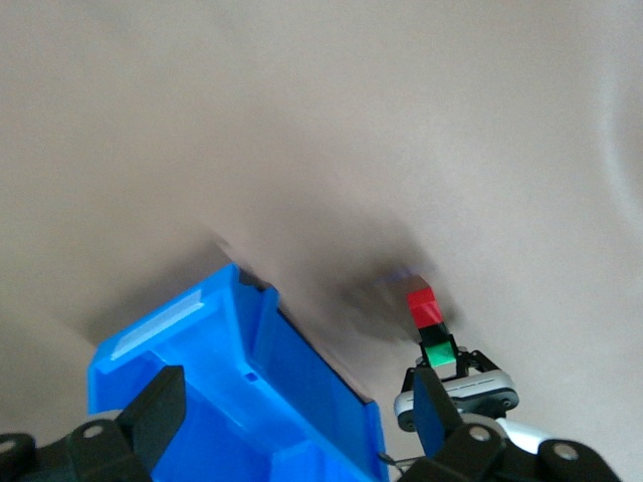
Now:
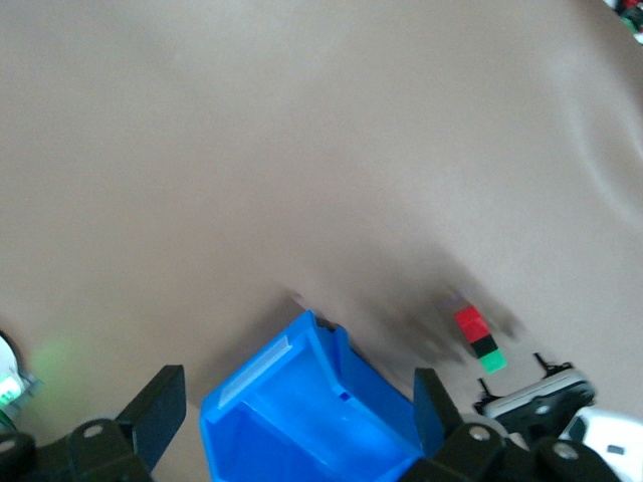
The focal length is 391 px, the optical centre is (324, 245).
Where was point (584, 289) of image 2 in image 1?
[556, 291]
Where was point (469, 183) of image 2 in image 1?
[453, 142]
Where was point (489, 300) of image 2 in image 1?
[447, 285]
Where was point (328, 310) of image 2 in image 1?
[259, 266]
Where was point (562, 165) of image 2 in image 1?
[571, 140]
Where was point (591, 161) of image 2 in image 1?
[608, 141]
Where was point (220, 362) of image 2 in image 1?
[130, 302]
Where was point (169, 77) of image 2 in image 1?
out of view
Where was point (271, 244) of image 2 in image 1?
[198, 176]
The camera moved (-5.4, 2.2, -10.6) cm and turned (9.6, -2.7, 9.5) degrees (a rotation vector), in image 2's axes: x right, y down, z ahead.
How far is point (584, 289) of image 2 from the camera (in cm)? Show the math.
Match in image 1: (556, 291)
Lens distortion: small
With the camera's turn undone = (556, 291) rotated by (-9.6, 2.7, -9.5) degrees = (599, 318)
Parallax in y = 318 - 289 = 29 px
Pixels from centre = 318 - 245 = 73 px
Depth = (focal length * move down - pixels from centre * move ahead) / parallax = (391 * 2.2 - 73 * (-10.6)) / 29 = (860.2 - (-773.8)) / 29 = 1634 / 29 = 56.3 cm
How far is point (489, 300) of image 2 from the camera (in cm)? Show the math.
Match in image 1: (447, 285)
Lens distortion: small
With the camera's turn undone = (447, 285) rotated by (-9.6, 2.7, -9.5) degrees = (482, 330)
Parallax in y = 330 - 300 = 30 px
Pixels from centre = 330 - 245 = 85 px
Depth = (focal length * move down - pixels from centre * move ahead) / parallax = (391 * 2.2 - 85 * (-10.6)) / 30 = (860.2 - (-901)) / 30 = 1761.2 / 30 = 58.7 cm
